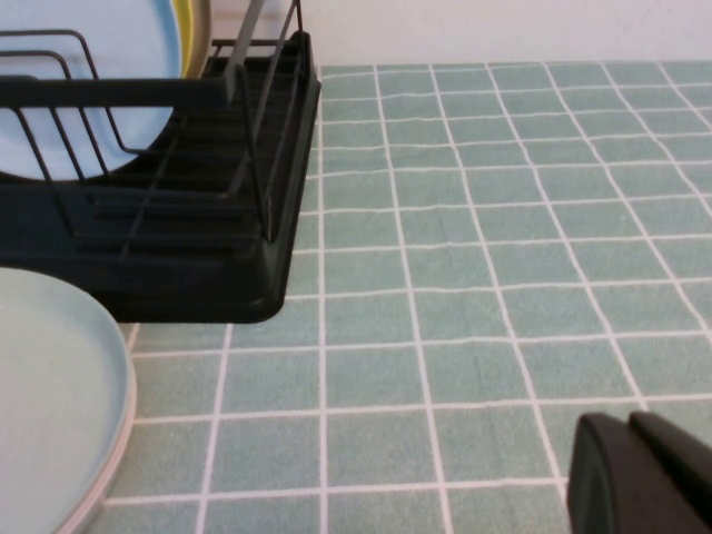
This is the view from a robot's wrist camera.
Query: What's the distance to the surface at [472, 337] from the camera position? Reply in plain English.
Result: Roughly 0.362 meters from the viewpoint.
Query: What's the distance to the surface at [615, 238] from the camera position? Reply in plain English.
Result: Roughly 0.421 meters from the viewpoint.
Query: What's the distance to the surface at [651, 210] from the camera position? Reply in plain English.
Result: Roughly 0.442 meters from the viewpoint.
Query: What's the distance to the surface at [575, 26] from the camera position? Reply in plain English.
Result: Roughly 0.581 meters from the viewpoint.
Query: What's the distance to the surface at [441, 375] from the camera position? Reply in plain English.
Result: Roughly 0.343 meters from the viewpoint.
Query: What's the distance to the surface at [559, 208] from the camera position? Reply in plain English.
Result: Roughly 0.444 meters from the viewpoint.
